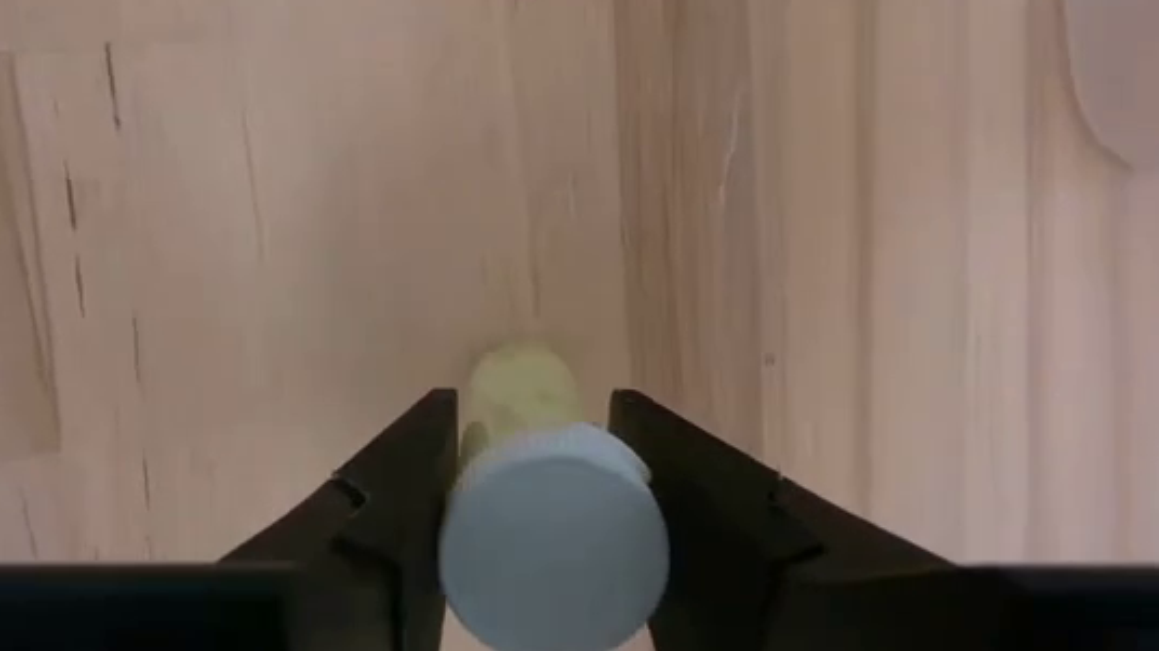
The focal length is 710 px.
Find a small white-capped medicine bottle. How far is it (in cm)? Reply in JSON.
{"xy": [550, 520], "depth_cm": 7.4}
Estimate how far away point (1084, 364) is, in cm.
14.9
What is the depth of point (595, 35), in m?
0.13
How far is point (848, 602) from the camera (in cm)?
5.1
